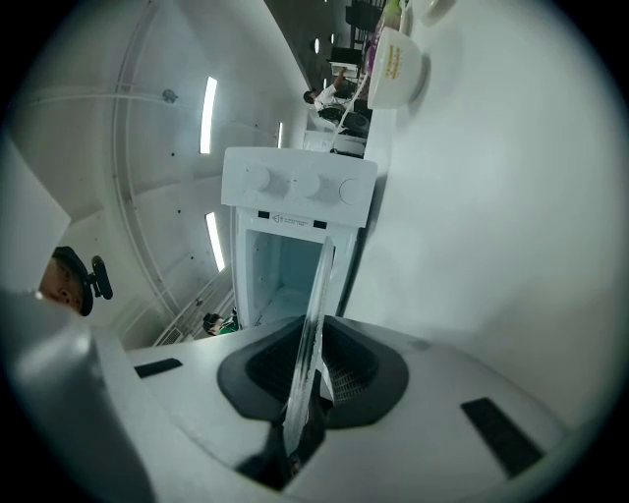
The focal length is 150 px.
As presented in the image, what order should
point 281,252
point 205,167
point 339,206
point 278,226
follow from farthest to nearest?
point 205,167 → point 281,252 → point 278,226 → point 339,206

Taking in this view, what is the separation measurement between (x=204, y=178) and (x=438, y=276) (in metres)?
3.868

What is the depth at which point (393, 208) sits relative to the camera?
16.2cm

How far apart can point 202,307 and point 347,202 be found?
375.9cm

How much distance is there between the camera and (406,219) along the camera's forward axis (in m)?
0.128

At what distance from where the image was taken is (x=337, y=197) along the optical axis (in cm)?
19.7

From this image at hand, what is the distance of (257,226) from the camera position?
0.259 metres

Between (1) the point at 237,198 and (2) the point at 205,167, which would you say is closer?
(1) the point at 237,198

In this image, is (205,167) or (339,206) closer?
(339,206)

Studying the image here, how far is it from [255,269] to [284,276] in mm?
195

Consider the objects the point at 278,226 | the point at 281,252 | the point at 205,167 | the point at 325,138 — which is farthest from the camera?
the point at 325,138

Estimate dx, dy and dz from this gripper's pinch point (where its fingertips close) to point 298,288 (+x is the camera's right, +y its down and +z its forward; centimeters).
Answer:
(-7.0, 11.1, 47.3)

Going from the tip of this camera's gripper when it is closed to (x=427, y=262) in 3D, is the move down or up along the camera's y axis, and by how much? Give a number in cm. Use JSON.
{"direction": "up", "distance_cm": 4.2}

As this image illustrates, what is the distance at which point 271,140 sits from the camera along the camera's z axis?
4.454 meters

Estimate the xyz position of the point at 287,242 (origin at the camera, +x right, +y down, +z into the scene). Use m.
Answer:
(-0.108, -0.019, 0.527)

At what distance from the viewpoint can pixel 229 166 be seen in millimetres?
196

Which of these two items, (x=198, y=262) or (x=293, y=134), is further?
(x=293, y=134)

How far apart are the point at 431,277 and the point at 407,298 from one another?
31mm

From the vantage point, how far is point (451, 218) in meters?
0.069

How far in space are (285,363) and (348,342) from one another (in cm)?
4.2

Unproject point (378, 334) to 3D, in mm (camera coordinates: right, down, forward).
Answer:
(36, 51, 76)

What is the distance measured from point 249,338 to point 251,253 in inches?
10.12

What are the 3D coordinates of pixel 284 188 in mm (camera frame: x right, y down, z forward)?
(-47, -84, 199)

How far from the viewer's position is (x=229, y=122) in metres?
2.572

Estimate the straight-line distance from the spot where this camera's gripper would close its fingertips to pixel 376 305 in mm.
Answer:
95

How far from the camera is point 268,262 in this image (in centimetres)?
47.5

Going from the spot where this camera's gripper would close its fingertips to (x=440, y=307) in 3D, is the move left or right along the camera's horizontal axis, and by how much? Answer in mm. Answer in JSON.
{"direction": "right", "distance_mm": 76}
